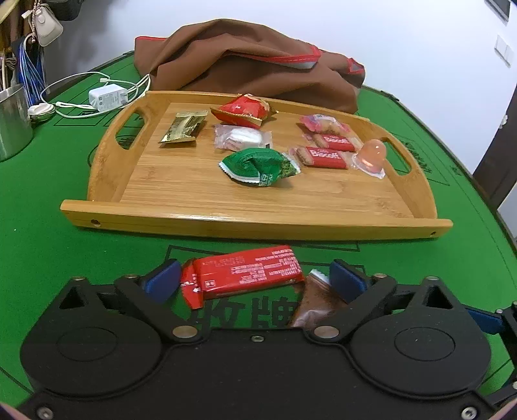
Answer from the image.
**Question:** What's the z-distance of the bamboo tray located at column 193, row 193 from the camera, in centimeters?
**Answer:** 19.9 centimeters

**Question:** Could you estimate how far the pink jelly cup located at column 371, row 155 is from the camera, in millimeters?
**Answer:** 268 millimeters

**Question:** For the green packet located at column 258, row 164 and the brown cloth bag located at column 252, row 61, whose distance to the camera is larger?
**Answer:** the brown cloth bag

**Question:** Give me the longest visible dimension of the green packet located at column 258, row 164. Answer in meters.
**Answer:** 0.074 meters

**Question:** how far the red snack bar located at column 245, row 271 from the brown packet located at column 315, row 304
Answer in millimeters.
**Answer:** 49 millimeters

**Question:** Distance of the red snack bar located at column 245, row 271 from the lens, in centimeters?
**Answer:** 15.1 centimeters

